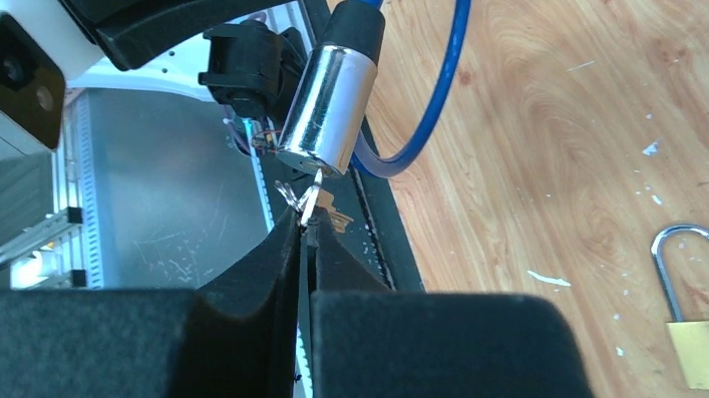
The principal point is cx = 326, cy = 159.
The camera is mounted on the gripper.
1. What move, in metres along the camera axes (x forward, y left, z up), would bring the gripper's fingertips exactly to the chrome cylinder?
[-0.010, -0.006, 0.033]
